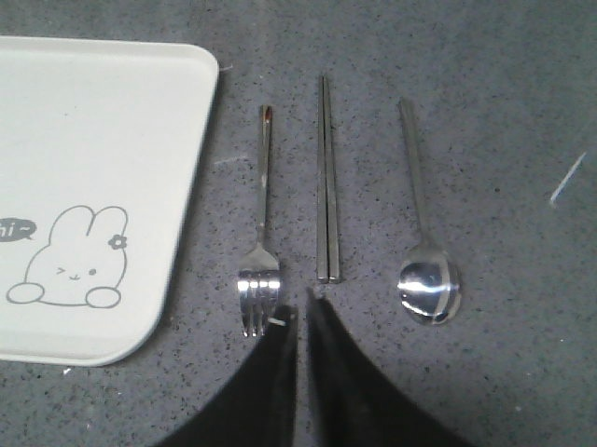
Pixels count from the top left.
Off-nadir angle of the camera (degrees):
32°
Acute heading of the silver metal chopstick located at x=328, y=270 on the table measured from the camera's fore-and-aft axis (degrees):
2°
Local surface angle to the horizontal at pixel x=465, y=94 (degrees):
0°
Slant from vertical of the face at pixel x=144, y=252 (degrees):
90°
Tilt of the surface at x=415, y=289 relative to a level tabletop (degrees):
1°
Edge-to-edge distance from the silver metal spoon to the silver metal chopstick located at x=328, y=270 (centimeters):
3.5 cm
